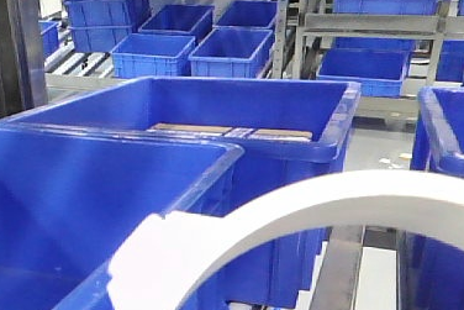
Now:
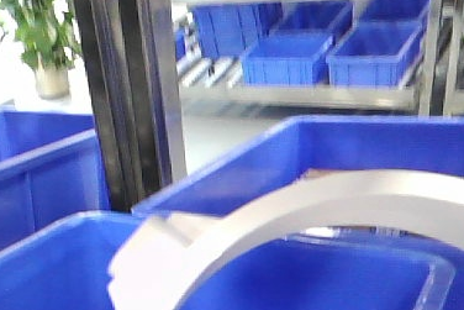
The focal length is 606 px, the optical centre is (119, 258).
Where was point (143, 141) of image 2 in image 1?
[8, 85]
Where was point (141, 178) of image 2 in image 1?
hidden
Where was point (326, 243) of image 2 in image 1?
[149, 139]
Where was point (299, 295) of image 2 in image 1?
[133, 185]
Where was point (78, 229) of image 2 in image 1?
out of view
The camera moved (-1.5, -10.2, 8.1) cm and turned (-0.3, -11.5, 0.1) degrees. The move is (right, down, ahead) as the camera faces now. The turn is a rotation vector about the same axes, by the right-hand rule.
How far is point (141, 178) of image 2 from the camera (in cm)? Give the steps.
In image 1: hidden, so can't triangulate
Estimated depth ≈ 89.3 cm
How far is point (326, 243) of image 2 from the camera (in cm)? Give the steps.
In image 1: (149, 139)
Lens distortion: small
With the camera's turn undone = (149, 139) rotated by (0.3, 11.5, -0.1) degrees = (274, 132)
Disparity in y = 132 - 243 = -111 px
Pixels from centre = 132 - 258 = -126 px
Depth = (focal length · move down - pixels from centre · move ahead) / disparity = (606 · (-10.2) - (-126) · 8.1) / (-111) = (-6181.2 - (-1020.6)) / (-111) = -5160.6 / (-111) = 46.5 cm
